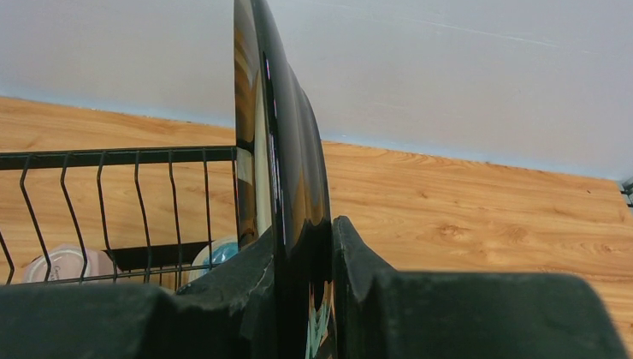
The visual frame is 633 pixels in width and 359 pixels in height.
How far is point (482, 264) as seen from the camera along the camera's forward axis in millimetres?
541

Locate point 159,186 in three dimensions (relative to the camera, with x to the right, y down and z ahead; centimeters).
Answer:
(-23.0, 1.0, 54.6)

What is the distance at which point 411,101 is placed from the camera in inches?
22.51

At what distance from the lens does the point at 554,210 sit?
62.0cm

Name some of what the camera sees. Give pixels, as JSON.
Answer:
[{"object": "black-rimmed cream plate", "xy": [280, 143]}]

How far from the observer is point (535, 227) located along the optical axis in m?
0.594

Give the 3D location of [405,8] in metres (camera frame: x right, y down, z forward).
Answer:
(0.112, -0.215, 0.454)

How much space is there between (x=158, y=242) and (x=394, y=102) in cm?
39.9

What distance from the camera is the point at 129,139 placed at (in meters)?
0.588

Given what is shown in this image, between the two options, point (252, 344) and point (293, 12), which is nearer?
point (252, 344)

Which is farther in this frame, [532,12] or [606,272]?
[606,272]

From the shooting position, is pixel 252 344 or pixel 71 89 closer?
pixel 252 344

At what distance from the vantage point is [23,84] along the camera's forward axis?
590 millimetres

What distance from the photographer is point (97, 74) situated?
56.7 cm

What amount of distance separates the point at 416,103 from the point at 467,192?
0.588 feet

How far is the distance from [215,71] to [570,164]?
2.142 feet

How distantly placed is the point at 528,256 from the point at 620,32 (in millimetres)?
335

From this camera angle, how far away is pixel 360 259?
0.305 feet
